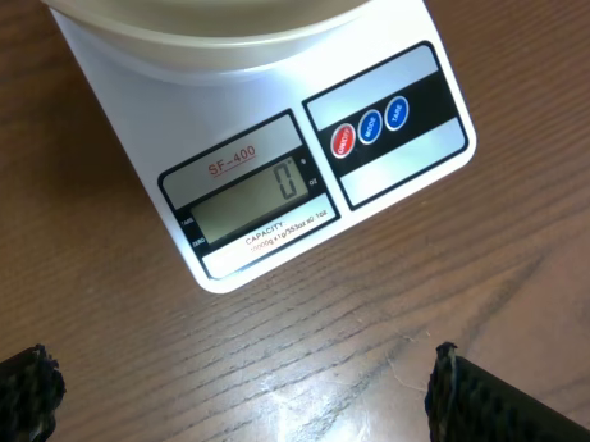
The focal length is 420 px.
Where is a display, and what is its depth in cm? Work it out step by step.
Location: (274, 187)
Edge pixels: (198, 224), (300, 175)
Size in the image = √((300 - 198)² + (224 - 175)²) = 113 px
Actual size ≈ 5.2 cm
Distance from the camera = focal length × actual size / size in the image = 420 × 5.2 / 113 = 19.3 cm
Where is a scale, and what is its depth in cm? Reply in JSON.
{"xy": [277, 153], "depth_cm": 18.9}
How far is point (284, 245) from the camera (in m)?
0.20
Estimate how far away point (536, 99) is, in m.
0.22
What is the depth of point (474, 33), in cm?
21.7
